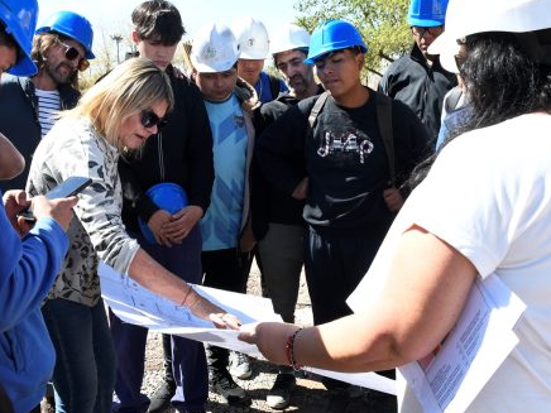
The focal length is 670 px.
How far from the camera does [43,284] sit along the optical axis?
1.53 metres

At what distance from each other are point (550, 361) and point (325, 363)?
47 cm

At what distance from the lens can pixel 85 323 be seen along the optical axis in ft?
8.79

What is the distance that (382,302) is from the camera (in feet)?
4.38

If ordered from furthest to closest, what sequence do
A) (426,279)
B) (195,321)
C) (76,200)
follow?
(195,321)
(76,200)
(426,279)

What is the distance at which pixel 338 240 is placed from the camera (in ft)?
12.7

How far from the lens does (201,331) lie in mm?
2034

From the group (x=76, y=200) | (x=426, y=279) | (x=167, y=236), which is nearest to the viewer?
(x=426, y=279)

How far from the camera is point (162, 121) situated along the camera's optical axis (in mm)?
3048

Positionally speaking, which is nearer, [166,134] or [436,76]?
[166,134]

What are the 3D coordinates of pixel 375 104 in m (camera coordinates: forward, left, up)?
(3.85, -0.58, 0.60)

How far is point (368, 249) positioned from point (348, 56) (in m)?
1.14

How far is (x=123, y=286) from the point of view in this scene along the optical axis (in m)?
2.68

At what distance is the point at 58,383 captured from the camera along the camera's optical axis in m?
2.63

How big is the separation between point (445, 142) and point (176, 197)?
7.56 ft

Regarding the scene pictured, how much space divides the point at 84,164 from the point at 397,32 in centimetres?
2626

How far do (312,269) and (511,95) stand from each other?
8.77ft

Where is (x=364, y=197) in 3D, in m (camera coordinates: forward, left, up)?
(3.78, -0.51, 0.05)

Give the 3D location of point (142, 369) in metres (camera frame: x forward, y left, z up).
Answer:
(3.69, 0.73, -0.90)

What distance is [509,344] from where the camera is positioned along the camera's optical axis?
1246 millimetres

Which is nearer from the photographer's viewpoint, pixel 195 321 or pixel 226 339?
pixel 226 339

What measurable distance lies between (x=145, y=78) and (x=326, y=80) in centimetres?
141

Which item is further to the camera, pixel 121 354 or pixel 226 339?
pixel 121 354
